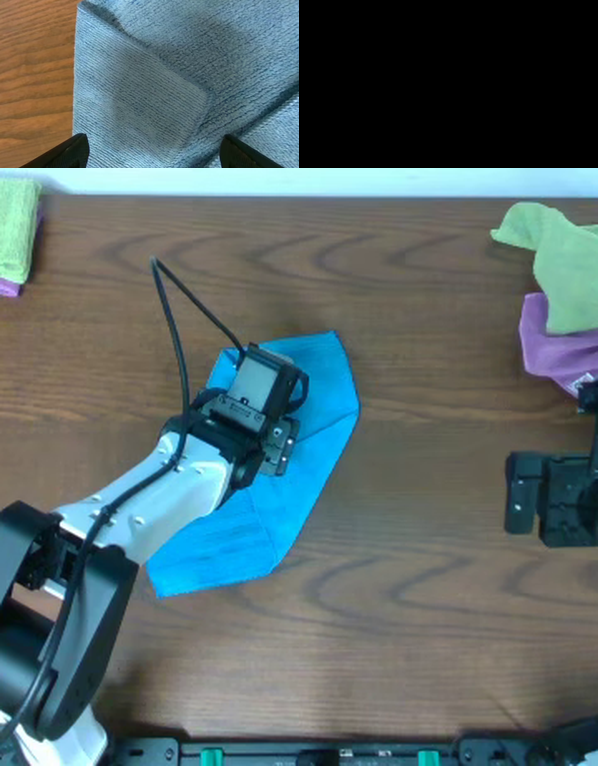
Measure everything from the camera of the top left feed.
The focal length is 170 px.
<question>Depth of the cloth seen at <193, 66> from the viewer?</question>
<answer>Roughly 13.3 centimetres from the viewpoint.</answer>
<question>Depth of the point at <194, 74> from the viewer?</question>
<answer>Roughly 13.2 centimetres from the viewpoint.</answer>
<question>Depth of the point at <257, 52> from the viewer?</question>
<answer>Roughly 12.4 centimetres from the viewpoint.</answer>
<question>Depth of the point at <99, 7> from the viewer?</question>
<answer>Roughly 14.5 centimetres from the viewpoint.</answer>
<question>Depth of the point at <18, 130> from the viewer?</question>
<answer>Roughly 16.0 centimetres from the viewpoint.</answer>
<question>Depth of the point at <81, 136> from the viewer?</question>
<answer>Roughly 9.0 centimetres from the viewpoint.</answer>
